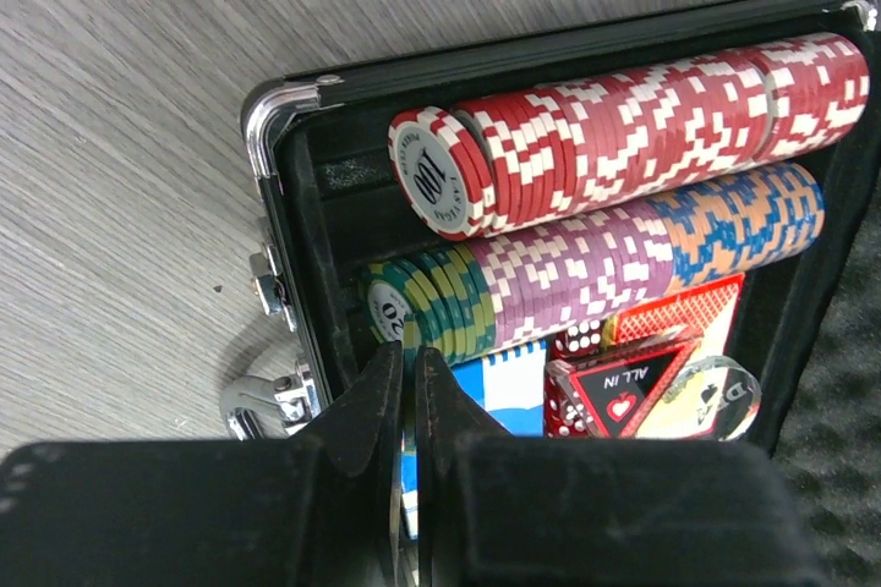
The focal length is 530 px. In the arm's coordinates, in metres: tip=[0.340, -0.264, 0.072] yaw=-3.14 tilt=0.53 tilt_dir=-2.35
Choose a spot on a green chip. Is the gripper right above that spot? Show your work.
Green chip: pixel (423, 259)
Where the gripper would land: (374, 315)
Offset right in the picture ≈ 0.015 m
Offset up in the picture ≈ 0.020 m
Picture right, in the arm's axes = (cos(yaw), sin(yaw)) = (cos(-3.14), sin(-3.14)) = (-1.000, -0.002)
Picture up, in the arm's axes = (-sin(yaw), cos(yaw)) = (0.002, -1.000)
Move = offset right × picture right + offset up × picture up = 0.015 × (-1.000, -0.002) + 0.020 × (0.002, -1.000) = (-0.015, -0.020) m
New position = tip + move = (0.340, -0.264) + (-0.015, -0.020) = (0.325, -0.284) m
Length of the move = √((-0.015)² + (-0.020)²) = 0.025 m
Lined up (within 0.02 m)? 0.025 ≥ 0.02, so no
